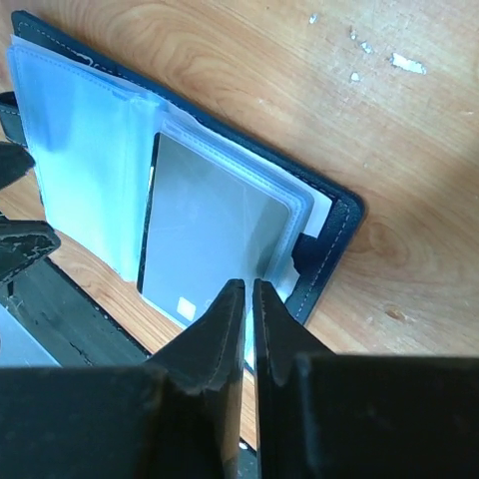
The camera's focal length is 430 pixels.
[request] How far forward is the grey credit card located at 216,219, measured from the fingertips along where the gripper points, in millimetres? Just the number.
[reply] 20
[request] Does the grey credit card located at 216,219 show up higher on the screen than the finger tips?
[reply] yes
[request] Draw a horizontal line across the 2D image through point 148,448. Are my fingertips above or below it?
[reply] above
